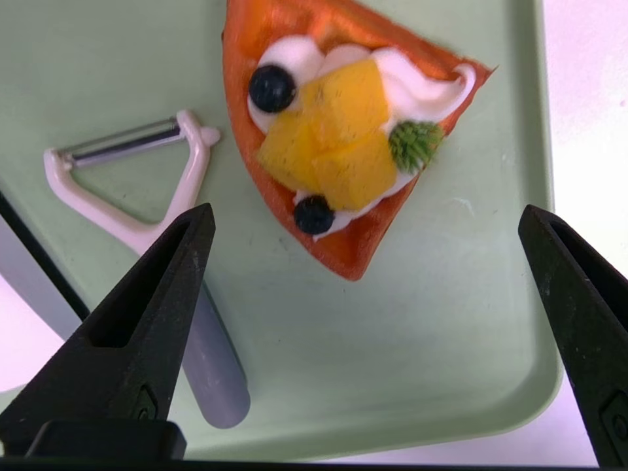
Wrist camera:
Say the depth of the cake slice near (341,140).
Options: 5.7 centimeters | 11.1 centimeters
11.1 centimeters
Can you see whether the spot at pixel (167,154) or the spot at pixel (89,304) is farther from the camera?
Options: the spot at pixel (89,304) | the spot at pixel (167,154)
the spot at pixel (89,304)
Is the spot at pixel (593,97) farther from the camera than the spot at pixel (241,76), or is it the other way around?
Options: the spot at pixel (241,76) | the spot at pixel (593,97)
the spot at pixel (593,97)
